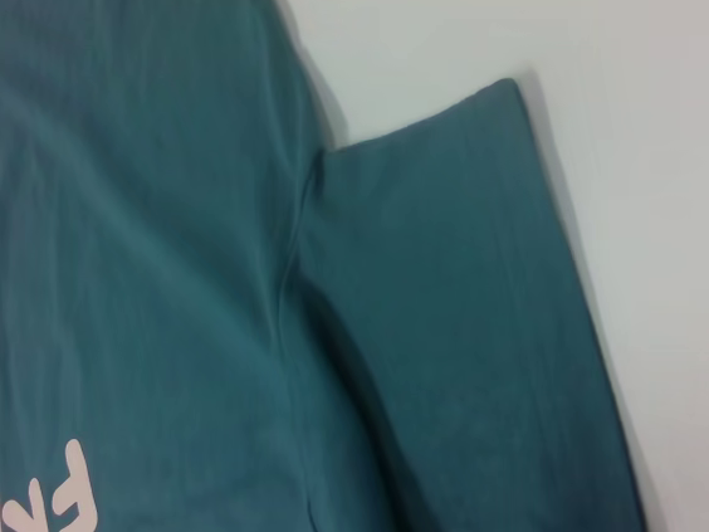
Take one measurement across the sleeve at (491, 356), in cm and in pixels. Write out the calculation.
Real size ~ 8.1 cm
Opposite edges: (354, 399), (591, 325)
Apparent size = sqrt((591 - 354)**2 + (399 - 325)**2) = 248 px
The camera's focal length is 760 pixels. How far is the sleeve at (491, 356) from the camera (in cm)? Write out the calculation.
Depth = focal length * real size / apparent size = 760 * 8.1 / 248 = 24.8 cm
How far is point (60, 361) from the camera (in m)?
0.375
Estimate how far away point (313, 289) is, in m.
0.275
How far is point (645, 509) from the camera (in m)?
0.195
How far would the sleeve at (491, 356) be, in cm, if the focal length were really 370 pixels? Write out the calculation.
Depth = focal length * real size / apparent size = 370 * 8.1 / 248 = 12.1 cm
